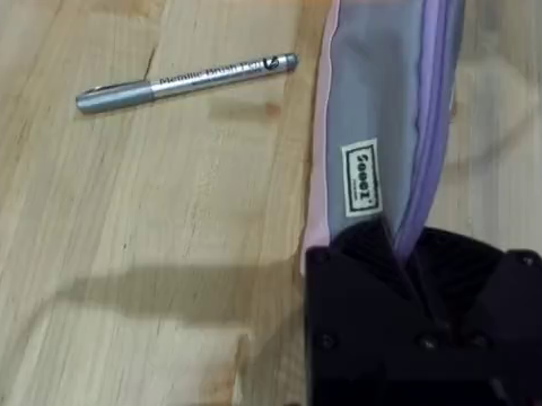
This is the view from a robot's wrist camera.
<question>The silver pen near (186, 81) is how far from the camera?</question>
<answer>approximately 27.3cm</answer>
<question>What's the distance to the bag near (358, 177) from the camera position?</question>
<answer>approximately 19.9cm</answer>
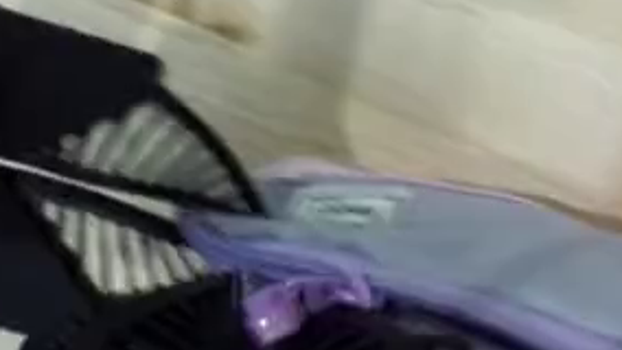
<question>The spot at pixel (49, 47) is how far from the camera?</question>
<answer>approximately 21.9cm</answer>
<question>What's the distance to the spot at pixel (12, 119) from the camera position?</question>
<answer>approximately 21.7cm</answer>
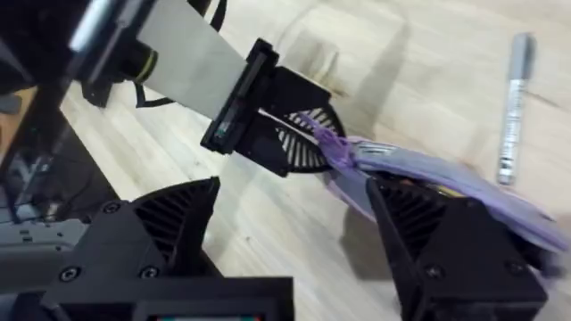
<question>The silvery pen near (512, 106) is how far from the camera?</question>
<answer>approximately 30.4cm</answer>
<question>What's the distance to the spot at pixel (282, 148) from the camera position?</question>
<answer>approximately 29.1cm</answer>
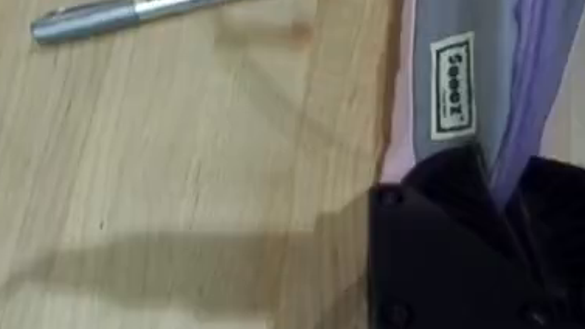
<question>The spot at pixel (72, 100) is how far from the camera?</question>
<answer>approximately 26.5cm</answer>
<question>What's the distance to the spot at pixel (342, 224) from the camera position?</question>
<answer>approximately 25.7cm</answer>
